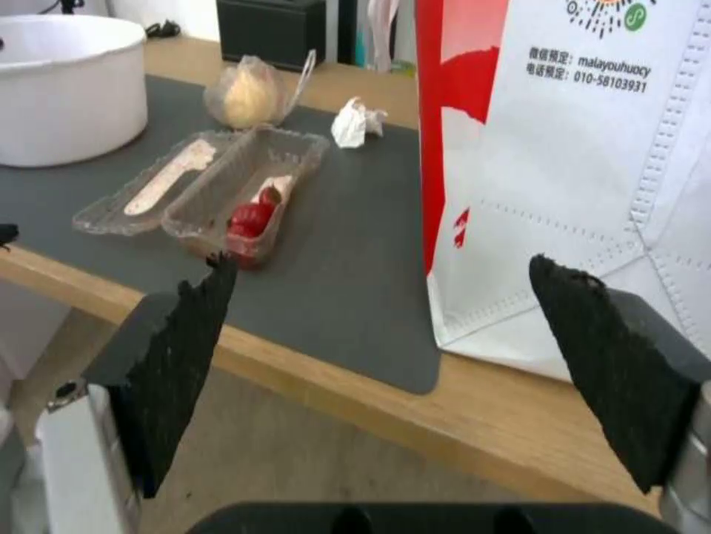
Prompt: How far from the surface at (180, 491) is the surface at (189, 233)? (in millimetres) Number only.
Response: 850

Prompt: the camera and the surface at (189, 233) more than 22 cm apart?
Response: Yes.

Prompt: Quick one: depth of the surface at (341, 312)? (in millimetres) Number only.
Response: 308

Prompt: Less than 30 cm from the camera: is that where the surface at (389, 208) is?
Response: No.

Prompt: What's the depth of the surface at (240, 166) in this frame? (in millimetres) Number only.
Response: 425

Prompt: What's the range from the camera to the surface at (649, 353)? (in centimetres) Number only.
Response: 7.8

